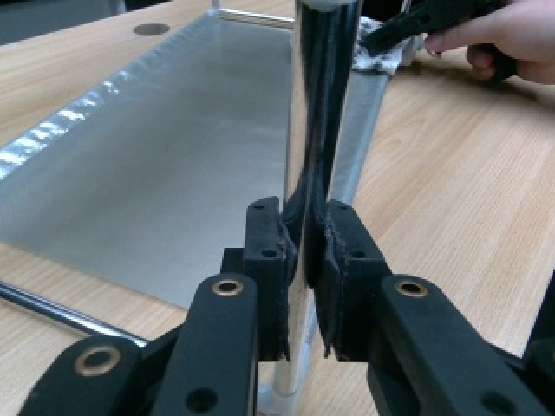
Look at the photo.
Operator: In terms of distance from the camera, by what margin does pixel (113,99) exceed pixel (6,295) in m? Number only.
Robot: 0.164
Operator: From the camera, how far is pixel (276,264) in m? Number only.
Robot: 0.079
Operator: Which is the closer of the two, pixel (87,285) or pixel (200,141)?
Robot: pixel (87,285)
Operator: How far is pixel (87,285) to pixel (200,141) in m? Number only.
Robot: 0.155
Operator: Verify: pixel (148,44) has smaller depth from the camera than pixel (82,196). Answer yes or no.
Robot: no
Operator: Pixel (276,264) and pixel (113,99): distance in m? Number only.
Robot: 0.346
